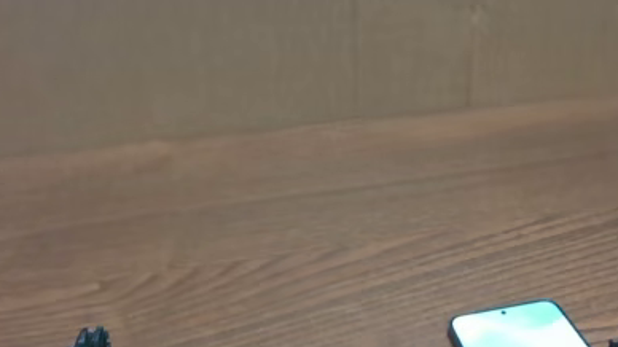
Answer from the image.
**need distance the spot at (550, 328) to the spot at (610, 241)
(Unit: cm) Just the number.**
13.1

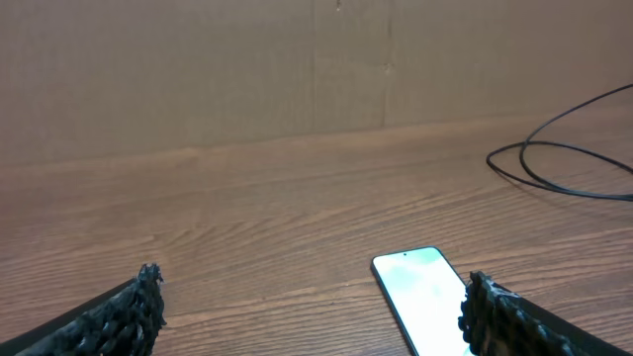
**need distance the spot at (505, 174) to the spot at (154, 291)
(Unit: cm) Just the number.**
51.7

